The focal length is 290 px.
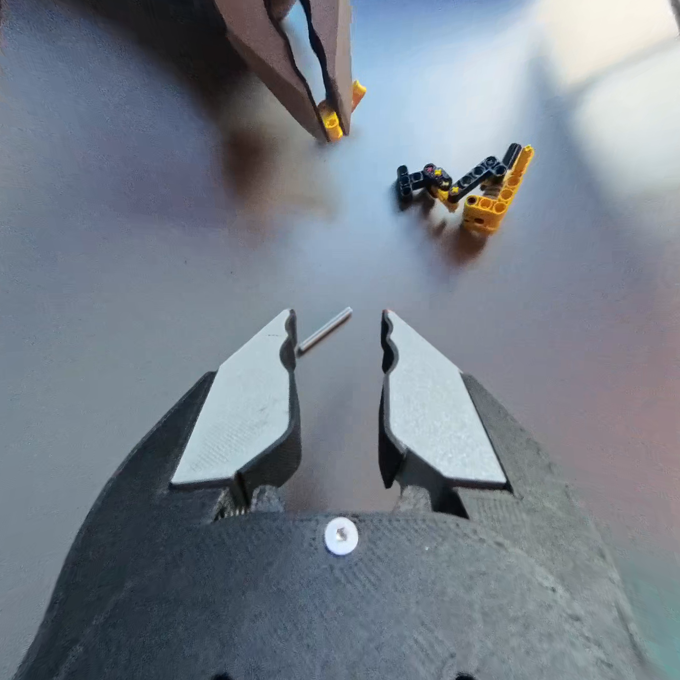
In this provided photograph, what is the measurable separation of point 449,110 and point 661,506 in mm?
291

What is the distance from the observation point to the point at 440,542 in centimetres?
4.9

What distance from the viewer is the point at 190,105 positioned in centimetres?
19.9

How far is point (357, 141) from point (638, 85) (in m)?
0.233

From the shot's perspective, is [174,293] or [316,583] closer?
[316,583]

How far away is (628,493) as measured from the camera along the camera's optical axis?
0.547ft

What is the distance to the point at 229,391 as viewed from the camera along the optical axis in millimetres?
85

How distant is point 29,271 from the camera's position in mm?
171

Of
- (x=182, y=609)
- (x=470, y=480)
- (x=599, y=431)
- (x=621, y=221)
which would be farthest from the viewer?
(x=621, y=221)

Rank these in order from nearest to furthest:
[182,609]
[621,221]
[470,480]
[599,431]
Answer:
[182,609] → [470,480] → [599,431] → [621,221]

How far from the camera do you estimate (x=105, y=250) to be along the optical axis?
17.6cm

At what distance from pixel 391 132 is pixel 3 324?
273 millimetres

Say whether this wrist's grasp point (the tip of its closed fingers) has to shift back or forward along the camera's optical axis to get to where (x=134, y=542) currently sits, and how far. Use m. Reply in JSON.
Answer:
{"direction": "back", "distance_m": 0.101}

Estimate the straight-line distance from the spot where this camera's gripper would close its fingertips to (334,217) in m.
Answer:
0.077

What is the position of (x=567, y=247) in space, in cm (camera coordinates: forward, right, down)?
(19.6, 15.6, -6.4)

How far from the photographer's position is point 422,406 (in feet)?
0.266

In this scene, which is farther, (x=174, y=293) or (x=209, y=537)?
(x=174, y=293)

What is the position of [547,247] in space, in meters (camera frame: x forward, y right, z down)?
(0.195, 0.142, -0.063)

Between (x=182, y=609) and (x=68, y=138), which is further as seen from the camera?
(x=68, y=138)

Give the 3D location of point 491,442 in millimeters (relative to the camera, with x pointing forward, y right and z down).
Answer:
(71, 38, 26)

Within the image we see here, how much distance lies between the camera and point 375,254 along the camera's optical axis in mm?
187

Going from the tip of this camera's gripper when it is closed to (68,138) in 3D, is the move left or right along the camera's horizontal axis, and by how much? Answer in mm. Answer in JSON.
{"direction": "left", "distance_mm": 179}

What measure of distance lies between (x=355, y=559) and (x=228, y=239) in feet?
0.605

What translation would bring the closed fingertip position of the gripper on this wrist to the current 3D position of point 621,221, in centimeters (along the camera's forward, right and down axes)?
(4.9, 19.9, -6.9)

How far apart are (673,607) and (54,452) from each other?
348 mm

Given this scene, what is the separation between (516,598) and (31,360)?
0.235 metres

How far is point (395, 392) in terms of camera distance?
0.283 feet
